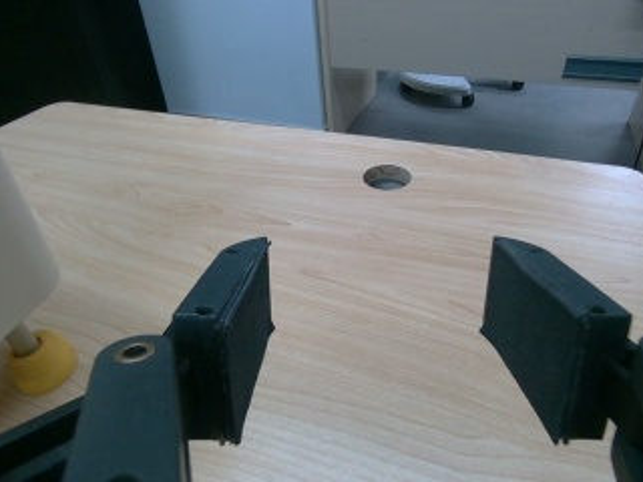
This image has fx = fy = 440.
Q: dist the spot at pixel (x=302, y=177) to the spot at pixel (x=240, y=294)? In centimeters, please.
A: around 38.5 cm
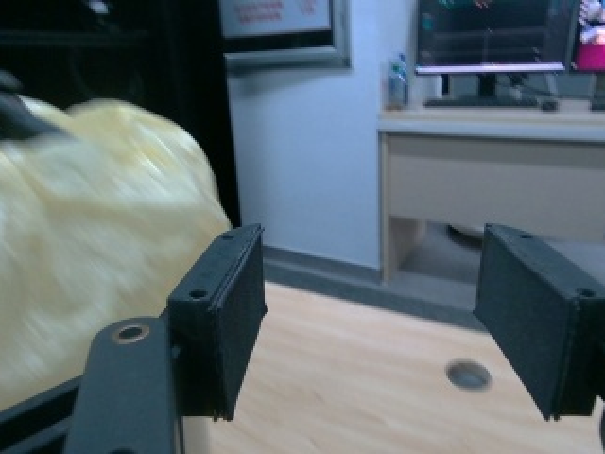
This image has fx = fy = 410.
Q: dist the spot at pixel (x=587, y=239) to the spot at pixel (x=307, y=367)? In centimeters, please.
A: around 122.5 cm
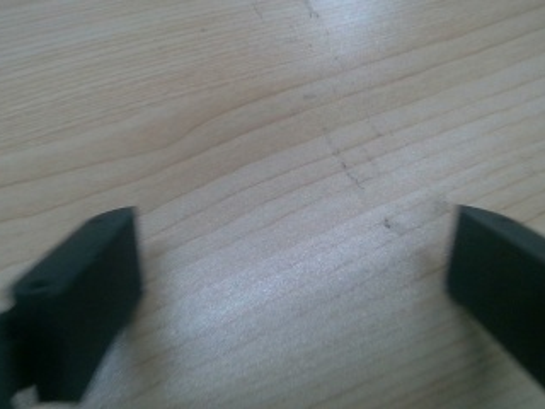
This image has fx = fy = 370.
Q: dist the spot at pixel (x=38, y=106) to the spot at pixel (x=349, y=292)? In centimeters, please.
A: around 12.2 cm
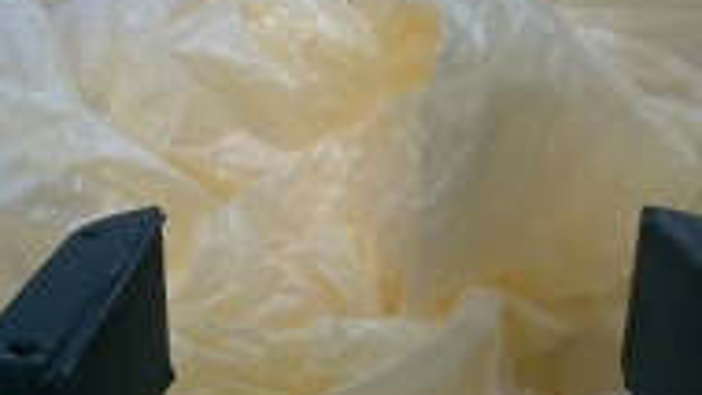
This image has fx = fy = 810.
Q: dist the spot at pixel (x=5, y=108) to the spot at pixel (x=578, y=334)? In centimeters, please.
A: around 13.8 cm
